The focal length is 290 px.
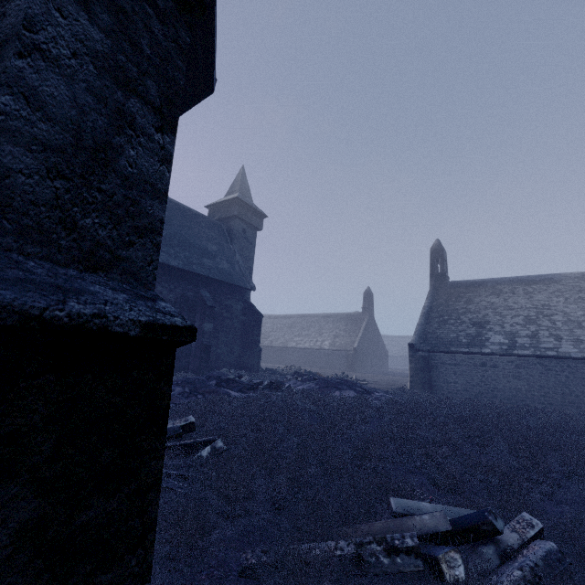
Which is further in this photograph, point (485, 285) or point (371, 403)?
point (485, 285)

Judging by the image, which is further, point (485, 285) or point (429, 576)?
point (485, 285)

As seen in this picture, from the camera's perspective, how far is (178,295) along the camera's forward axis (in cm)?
1884

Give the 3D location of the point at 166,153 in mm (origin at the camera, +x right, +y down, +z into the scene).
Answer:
(-590, -654, 1372)

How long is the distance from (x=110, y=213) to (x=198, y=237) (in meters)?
23.1

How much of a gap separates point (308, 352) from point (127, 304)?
44075 millimetres

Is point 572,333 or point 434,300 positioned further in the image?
point 434,300

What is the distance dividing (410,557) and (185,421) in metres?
4.71

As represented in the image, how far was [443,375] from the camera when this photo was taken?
19.2 metres

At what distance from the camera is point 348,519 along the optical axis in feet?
10.6

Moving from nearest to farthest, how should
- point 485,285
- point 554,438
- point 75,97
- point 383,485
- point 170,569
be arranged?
1. point 75,97
2. point 170,569
3. point 383,485
4. point 554,438
5. point 485,285

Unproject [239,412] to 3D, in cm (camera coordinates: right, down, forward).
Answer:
(-149, 336, 817)

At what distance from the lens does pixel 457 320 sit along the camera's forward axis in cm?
2130

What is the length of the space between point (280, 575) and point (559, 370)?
20.1 metres

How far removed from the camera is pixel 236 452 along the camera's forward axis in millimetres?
4727

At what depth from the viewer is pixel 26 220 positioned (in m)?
0.83

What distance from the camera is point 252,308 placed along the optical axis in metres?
23.4

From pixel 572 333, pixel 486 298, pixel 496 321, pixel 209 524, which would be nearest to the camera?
pixel 209 524

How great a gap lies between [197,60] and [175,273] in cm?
1494

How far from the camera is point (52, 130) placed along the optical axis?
908mm

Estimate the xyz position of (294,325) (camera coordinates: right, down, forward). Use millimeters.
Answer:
(400, 5839, 51188)

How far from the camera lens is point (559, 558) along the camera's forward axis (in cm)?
262

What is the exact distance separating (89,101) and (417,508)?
453 centimetres
